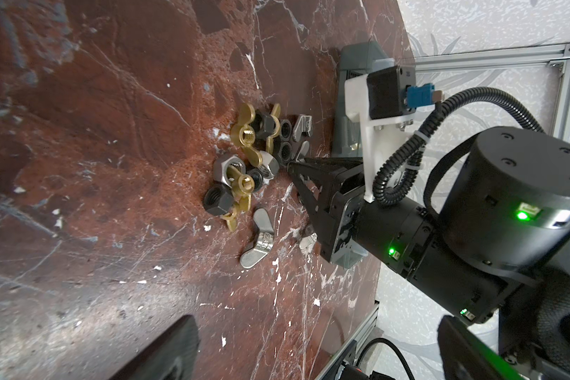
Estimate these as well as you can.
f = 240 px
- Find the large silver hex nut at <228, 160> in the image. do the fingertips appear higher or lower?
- The fingertips are lower in the image.
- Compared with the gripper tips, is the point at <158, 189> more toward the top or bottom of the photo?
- The point at <158, 189> is closer to the top edge than the gripper tips.
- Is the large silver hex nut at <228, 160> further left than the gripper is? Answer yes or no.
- Yes.
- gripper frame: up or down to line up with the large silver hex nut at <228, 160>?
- The gripper should go up.
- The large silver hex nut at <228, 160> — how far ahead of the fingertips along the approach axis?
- 115 millimetres or so.
